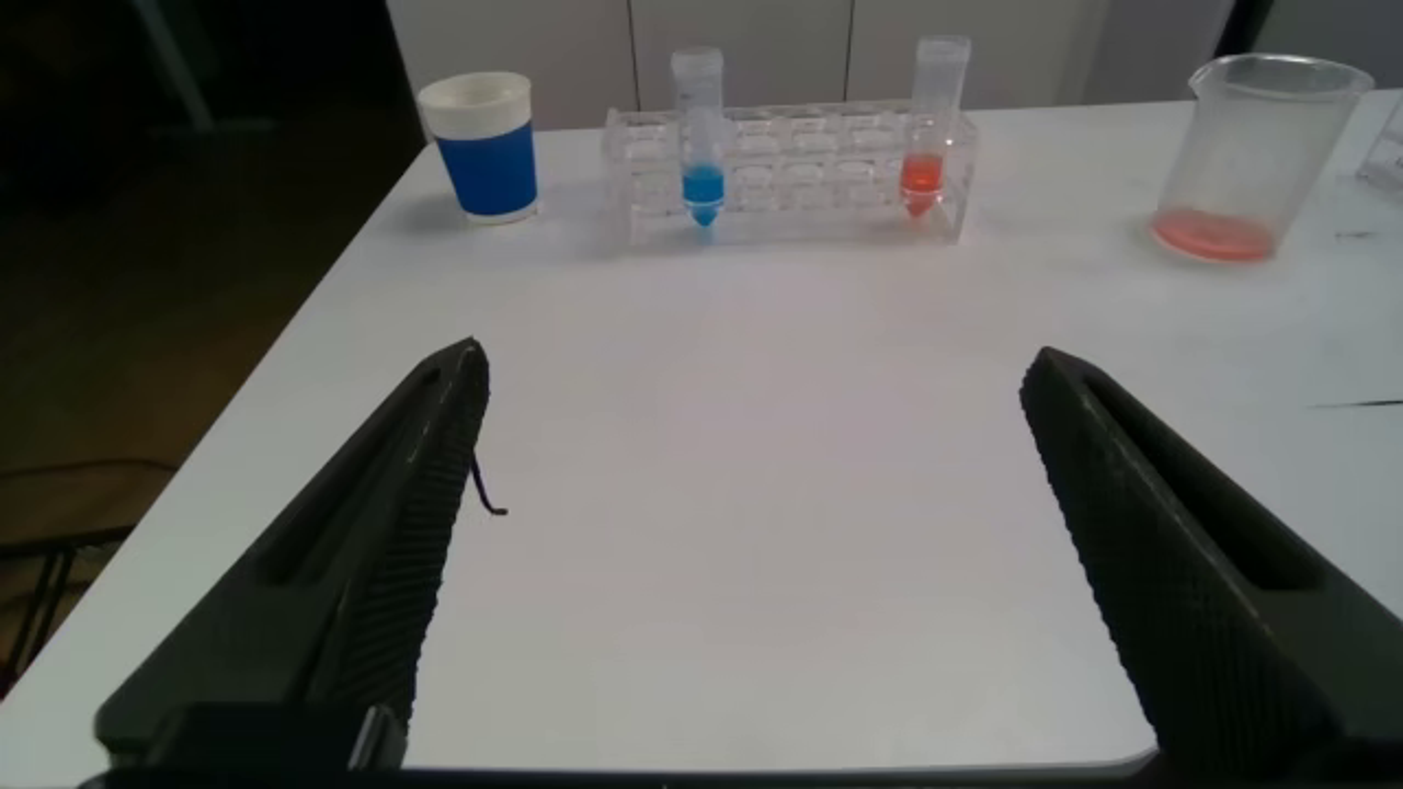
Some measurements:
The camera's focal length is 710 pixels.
Input: What's the blue-and-white paper cup's width?
Output: 2.5 inches
Input: Work out how long the blue-and-white paper cup is.
Output: 4.2 inches
Input: Report the depth value at the blue-and-white paper cup.
Output: 18.4 inches
